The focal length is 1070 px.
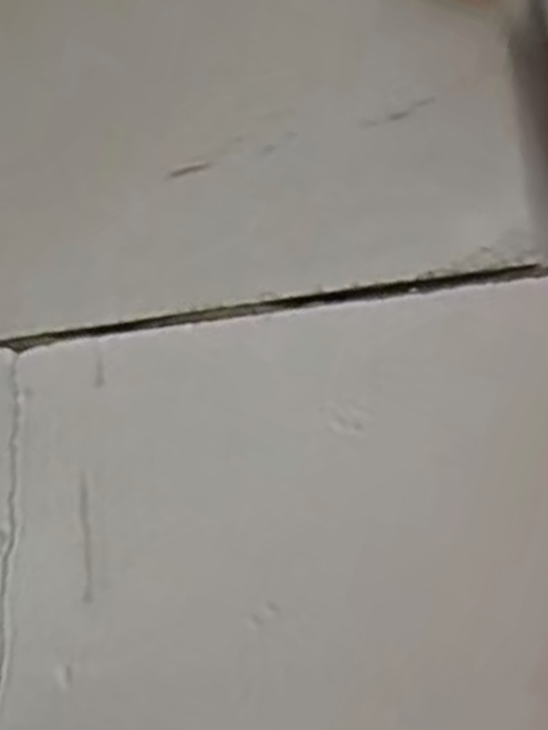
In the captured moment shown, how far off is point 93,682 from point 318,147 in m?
0.208

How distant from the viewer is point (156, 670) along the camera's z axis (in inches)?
15.12

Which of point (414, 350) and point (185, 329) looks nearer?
point (414, 350)

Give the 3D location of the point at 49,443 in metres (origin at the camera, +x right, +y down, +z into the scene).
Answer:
(-0.082, 0.029, 0.399)

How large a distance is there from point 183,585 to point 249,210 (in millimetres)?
132

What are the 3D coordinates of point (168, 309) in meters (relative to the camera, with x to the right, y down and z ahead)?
(-0.037, -0.020, 0.382)

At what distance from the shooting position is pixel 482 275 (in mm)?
324

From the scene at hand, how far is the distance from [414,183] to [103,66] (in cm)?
12.9

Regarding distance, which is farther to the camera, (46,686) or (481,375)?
(46,686)

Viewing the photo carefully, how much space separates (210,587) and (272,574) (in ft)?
0.083

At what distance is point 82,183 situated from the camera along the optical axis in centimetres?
40.2

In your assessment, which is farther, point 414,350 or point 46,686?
point 46,686

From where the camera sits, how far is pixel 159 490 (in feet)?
1.242

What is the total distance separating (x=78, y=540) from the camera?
395mm

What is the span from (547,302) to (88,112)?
18.6 centimetres

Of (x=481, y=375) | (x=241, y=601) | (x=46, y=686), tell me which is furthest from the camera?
(x=46, y=686)

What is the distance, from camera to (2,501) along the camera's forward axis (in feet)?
1.346

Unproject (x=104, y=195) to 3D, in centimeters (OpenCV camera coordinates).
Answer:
(-6.1, -6.1, 39.5)

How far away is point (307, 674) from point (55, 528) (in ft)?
0.362

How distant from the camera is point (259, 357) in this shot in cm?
36.0

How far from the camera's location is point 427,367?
0.330m

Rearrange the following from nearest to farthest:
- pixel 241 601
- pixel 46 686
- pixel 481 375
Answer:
pixel 481 375 → pixel 241 601 → pixel 46 686

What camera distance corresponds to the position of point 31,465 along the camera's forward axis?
0.404 meters
